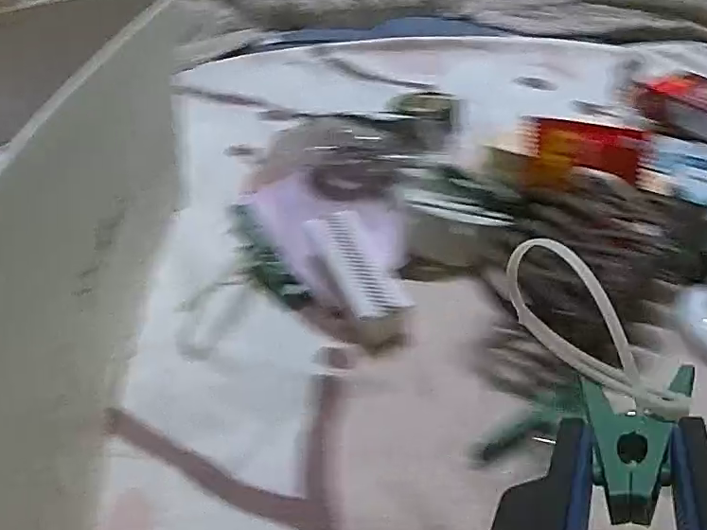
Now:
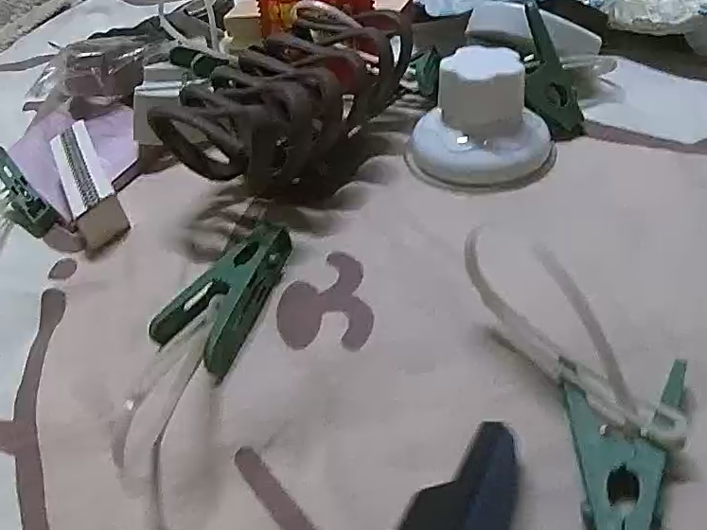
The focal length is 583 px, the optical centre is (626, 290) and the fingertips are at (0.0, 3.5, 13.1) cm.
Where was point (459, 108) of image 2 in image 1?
out of view
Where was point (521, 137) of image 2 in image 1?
out of view
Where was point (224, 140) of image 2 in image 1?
[565, 305]
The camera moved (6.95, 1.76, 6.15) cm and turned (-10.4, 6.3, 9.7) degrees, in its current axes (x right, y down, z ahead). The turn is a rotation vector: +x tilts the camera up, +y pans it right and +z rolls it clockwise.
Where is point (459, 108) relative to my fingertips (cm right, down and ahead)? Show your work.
Same point in image 1: out of view, so can't triangulate
Estimated depth ≈ 17.8 cm
Right of the camera ≈ -5.4 cm
Down from the camera ≈ -5.9 cm
Offset = (right, down, depth) - fingertips = (-5.4, -5.9, 17.8) - (0.0, 3.5, 13.1) = (-5.4, -9.4, 4.7) cm
Between the fingers? no
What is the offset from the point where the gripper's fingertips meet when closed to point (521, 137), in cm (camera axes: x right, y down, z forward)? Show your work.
Same point in image 1: out of view, so can't triangulate
Estimated depth ≈ 19.1 cm
Right of the camera ≈ -3.5 cm
Down from the camera ≈ -5.2 cm
Offset = (right, down, depth) - fingertips = (-3.5, -5.2, 19.1) - (0.0, 3.5, 13.1) = (-3.5, -8.7, 6.0) cm
Between the fingers? no
